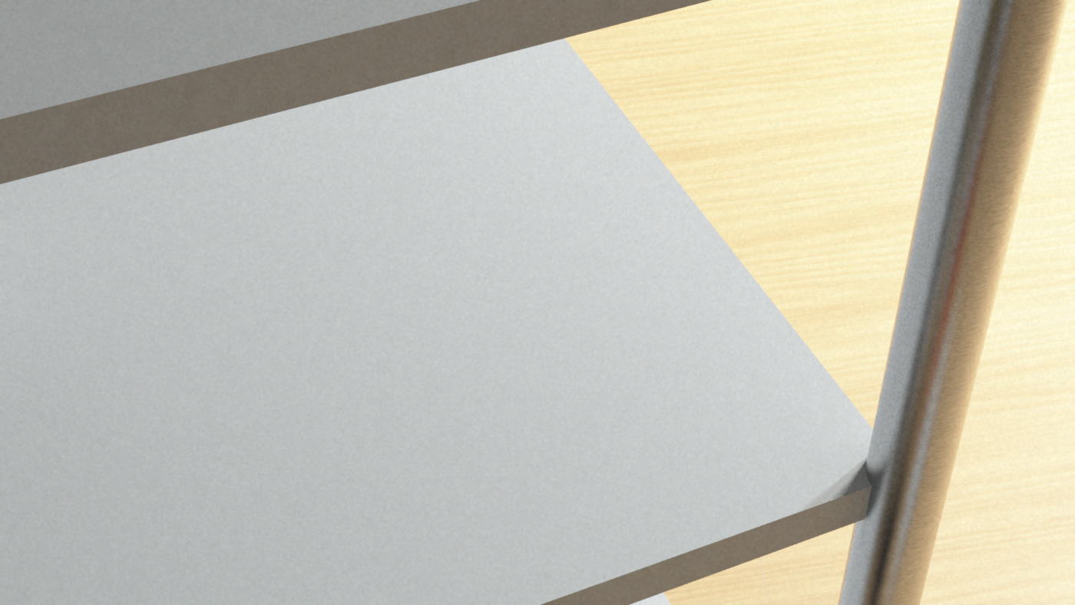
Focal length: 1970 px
(1) Is the point at [446, 64] nearer to the camera than the point at [626, 107], or the other way round?
Solution: The point at [446, 64].
(2) Tell me how far into the scene the point at [77, 292] sits, measured from the camera. (in m)
Solution: 0.43 m.
(3) For this image, determine the depth of the point at [651, 598]. (in m)
Solution: 0.54 m.
(4) In this image, which is closer: the point at [395, 467] or the point at [407, 146]?
Solution: The point at [395, 467].
(5) the depth at the point at [19, 275], in m?
Solution: 0.43 m.
(6) Between the point at [407, 146] and the point at [626, 107], what's the distance, in m?
Solution: 0.49 m.
